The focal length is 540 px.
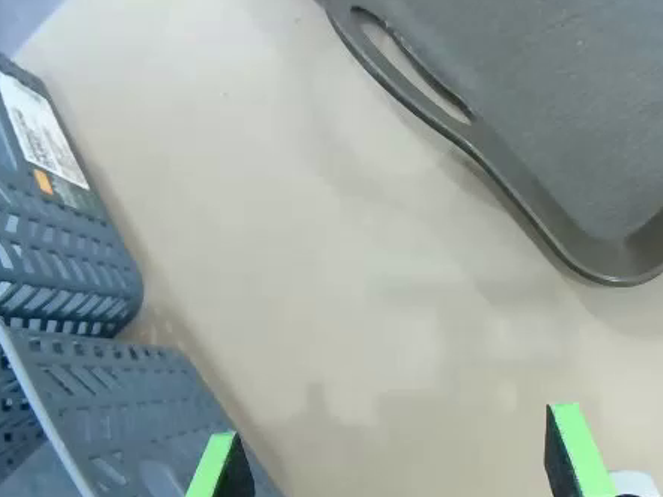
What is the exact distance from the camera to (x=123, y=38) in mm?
315

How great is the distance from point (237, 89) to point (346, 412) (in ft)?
0.586

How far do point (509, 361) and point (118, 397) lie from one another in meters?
0.165

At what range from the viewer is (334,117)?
26.9cm

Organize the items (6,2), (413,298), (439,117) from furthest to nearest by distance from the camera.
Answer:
(6,2)
(413,298)
(439,117)

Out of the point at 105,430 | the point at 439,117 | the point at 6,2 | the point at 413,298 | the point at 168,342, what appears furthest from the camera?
the point at 6,2

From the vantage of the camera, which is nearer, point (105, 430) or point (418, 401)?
point (105, 430)

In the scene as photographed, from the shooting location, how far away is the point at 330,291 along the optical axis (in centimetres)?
25.7

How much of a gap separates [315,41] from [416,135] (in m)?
0.079

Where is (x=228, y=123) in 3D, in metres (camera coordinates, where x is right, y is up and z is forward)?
(-0.056, 0.068, 0.285)

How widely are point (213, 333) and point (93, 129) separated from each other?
0.151 meters

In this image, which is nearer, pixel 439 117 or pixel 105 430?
pixel 105 430

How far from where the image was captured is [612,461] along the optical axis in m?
0.211

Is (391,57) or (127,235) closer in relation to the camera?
(391,57)

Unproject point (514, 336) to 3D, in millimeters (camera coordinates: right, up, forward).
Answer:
(82, -39, 232)

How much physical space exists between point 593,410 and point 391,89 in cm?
16.8

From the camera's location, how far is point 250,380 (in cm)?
26.0

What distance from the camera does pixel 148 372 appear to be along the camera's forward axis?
0.223 meters

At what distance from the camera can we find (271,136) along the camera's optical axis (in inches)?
10.88

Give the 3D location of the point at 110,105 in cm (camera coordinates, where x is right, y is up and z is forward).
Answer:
(-13.6, 8.9, 30.9)

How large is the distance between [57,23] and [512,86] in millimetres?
311

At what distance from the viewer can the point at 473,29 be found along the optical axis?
25.3 centimetres

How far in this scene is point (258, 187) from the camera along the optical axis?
0.899 feet
